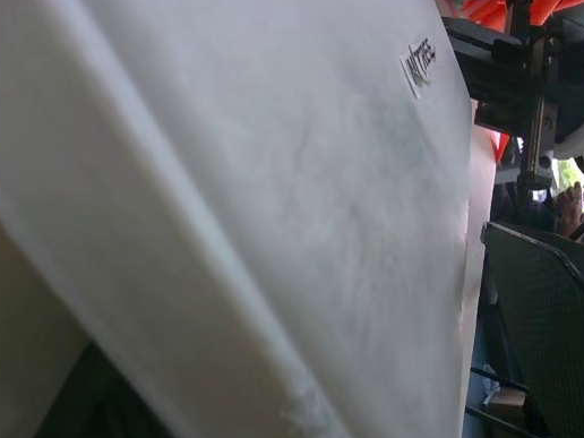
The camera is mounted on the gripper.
In this image, the depth of the surface at (68, 135) is roughly 0.052m.
From the box at (240, 160) to the surface at (68, 135) it is 0.021m.
From where the picture was taken, the box at (240, 160) is about 0.060m away.
Of the two, the surface at (164, 68) and the surface at (554, 84), the one nearest the camera is the surface at (164, 68).
